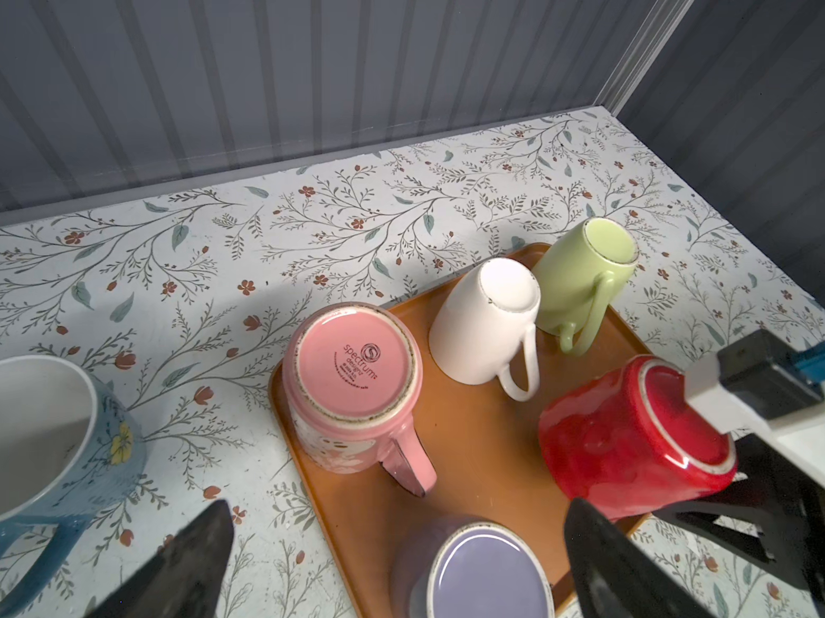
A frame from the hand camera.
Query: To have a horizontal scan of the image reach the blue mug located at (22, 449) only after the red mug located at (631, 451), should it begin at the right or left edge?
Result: right
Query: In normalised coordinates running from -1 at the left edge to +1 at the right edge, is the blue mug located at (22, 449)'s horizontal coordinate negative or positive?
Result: negative
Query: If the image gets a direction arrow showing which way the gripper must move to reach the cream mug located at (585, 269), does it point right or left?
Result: right
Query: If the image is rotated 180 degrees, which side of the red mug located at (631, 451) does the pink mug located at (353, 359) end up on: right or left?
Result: right
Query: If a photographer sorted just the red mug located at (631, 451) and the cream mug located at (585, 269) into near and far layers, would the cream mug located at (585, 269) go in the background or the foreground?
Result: the background
